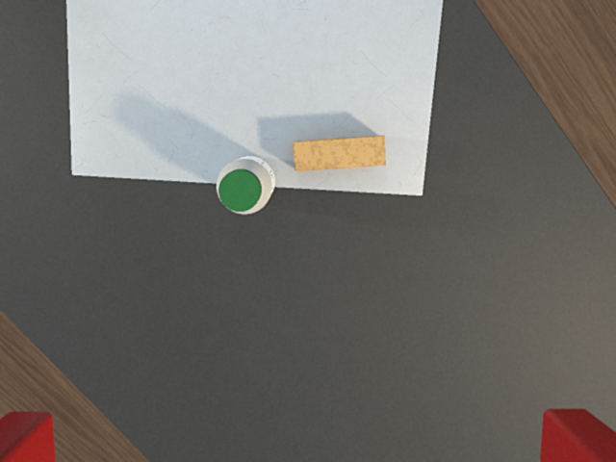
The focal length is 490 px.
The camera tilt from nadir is 11 deg.
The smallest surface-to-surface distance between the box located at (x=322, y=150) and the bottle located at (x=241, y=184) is 0.019m.
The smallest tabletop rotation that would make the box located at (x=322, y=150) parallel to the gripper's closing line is 4 deg.
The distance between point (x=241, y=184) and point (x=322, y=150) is 0.088m.
